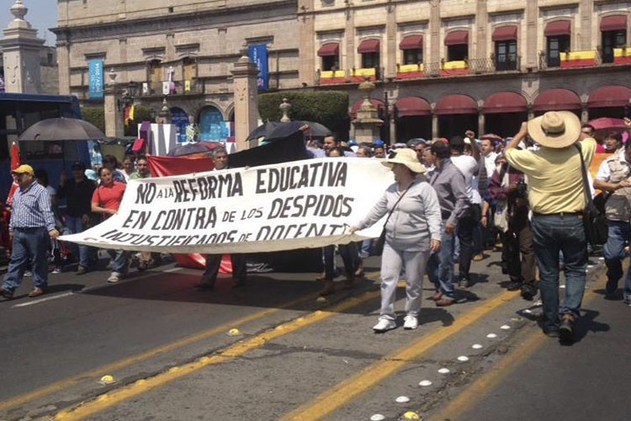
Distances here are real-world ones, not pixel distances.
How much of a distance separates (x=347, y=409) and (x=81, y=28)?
2426 inches

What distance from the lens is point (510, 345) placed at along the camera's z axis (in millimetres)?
6727

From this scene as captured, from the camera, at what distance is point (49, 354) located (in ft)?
22.9

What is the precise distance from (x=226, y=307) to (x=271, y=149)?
2684 millimetres

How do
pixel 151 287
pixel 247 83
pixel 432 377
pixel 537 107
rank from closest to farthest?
pixel 432 377 < pixel 151 287 < pixel 247 83 < pixel 537 107

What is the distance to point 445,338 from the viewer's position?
22.8 feet

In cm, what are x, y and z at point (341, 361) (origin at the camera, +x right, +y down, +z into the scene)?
(20, 120, 632)

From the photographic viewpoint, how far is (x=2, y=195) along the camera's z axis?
1434 centimetres

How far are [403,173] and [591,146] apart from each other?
1.67 m

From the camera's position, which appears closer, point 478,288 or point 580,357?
point 580,357

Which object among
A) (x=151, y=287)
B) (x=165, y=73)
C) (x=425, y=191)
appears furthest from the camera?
(x=165, y=73)

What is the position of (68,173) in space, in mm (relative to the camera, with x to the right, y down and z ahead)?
(-4850, -735, 15602)

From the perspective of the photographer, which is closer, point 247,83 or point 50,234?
point 50,234

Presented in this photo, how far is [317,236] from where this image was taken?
8.32m

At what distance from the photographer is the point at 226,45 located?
55531mm

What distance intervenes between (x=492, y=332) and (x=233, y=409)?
290 centimetres

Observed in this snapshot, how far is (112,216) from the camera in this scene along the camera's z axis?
10555mm

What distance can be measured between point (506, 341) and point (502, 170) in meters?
4.10

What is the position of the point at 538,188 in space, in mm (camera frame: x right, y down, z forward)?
(1923, -193, 6863)

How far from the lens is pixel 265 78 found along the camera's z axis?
176 ft

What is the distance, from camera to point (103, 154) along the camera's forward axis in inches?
1084

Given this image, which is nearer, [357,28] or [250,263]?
[250,263]

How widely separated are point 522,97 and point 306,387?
138 feet
